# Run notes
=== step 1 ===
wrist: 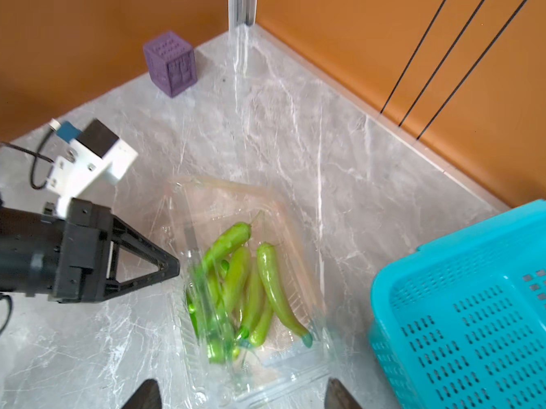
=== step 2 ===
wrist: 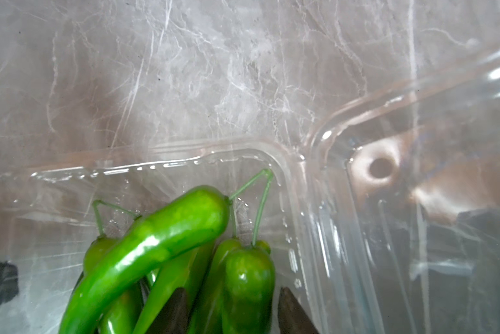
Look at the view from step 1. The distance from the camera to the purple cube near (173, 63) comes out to 0.411 meters.
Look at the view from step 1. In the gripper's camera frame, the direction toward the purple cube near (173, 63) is up.
